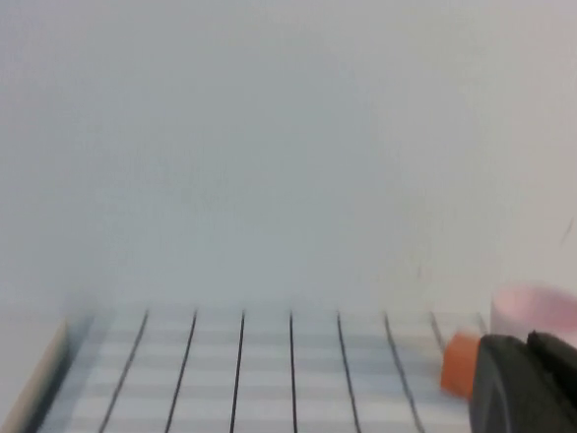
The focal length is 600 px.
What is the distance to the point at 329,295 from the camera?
0.561 meters

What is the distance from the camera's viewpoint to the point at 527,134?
0.534 metres

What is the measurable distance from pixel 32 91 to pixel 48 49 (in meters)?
0.036

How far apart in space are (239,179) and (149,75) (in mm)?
114

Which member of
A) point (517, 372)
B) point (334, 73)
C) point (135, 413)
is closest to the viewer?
point (517, 372)

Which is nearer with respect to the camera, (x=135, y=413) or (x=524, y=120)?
(x=135, y=413)

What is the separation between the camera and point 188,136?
0.511 m

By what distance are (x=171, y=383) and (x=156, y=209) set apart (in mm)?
158

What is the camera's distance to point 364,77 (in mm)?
505

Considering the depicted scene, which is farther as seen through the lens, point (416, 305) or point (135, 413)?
point (416, 305)

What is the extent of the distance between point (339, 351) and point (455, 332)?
0.365 feet

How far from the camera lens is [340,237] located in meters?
0.548

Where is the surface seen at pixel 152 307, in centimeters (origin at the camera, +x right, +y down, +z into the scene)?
(-12.3, 8.2, 54.1)

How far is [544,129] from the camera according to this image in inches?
21.02

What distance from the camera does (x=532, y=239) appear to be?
1.850 ft

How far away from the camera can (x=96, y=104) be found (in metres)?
0.496

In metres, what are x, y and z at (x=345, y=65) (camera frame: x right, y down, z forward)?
(0.047, -0.126, 0.500)

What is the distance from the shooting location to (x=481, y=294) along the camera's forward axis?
571 mm

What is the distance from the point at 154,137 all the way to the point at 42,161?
93mm

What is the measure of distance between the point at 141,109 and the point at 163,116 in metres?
0.019

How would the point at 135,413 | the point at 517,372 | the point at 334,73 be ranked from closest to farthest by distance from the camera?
the point at 517,372
the point at 135,413
the point at 334,73

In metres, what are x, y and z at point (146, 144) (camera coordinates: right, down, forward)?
(-0.120, -0.061, 0.510)
